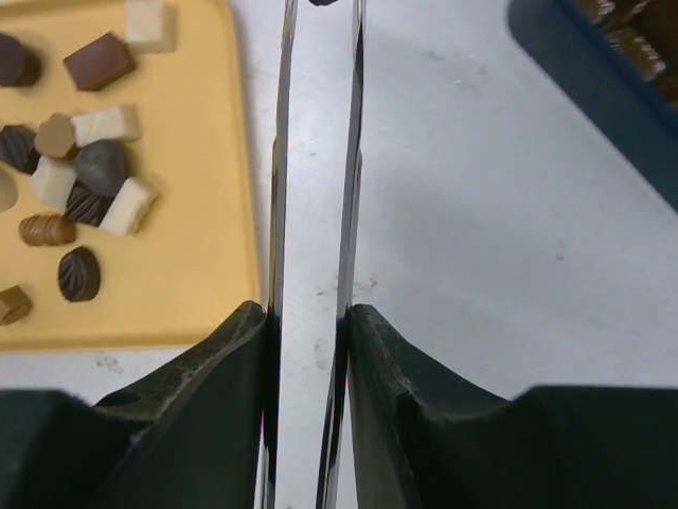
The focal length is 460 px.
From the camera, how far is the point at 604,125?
255 millimetres

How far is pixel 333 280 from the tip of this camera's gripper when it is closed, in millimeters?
138

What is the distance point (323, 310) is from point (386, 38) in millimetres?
165

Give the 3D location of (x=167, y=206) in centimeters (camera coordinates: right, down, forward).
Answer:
(-10.8, -3.0, 28.5)

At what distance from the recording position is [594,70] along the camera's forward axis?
0.221 meters

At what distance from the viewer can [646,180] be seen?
0.265 meters

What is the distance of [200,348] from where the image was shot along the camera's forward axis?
0.332ft

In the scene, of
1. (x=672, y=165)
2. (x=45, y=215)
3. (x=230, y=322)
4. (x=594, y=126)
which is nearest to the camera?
(x=230, y=322)

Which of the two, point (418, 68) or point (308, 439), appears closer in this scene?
point (418, 68)

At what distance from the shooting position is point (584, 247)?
0.273 meters

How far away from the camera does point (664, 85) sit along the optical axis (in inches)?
9.81

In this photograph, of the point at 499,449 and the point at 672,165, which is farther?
the point at 672,165

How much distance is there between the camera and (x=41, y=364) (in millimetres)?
311

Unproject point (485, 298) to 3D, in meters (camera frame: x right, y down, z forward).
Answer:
(0.088, 0.026, 0.282)

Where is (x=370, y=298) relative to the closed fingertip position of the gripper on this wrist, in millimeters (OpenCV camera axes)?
(30, 9, 138)

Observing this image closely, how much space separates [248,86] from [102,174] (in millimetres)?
101

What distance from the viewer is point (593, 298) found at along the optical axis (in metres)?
0.277

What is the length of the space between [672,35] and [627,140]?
5.3 centimetres

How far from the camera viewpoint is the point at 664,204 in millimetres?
267

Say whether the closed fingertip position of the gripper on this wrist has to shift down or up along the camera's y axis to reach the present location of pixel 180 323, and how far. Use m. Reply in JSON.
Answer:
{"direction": "down", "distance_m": 0.027}

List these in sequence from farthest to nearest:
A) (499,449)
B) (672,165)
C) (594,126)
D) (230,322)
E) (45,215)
(45,215) → (594,126) → (672,165) → (230,322) → (499,449)

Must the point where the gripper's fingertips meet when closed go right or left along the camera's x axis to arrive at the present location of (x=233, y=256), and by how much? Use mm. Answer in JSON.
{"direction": "left", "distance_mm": 56}

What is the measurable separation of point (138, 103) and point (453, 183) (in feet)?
0.652

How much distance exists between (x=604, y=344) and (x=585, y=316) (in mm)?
21

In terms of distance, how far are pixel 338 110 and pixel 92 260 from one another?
0.183m

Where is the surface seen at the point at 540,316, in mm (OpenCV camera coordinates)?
(120, 37, 281)
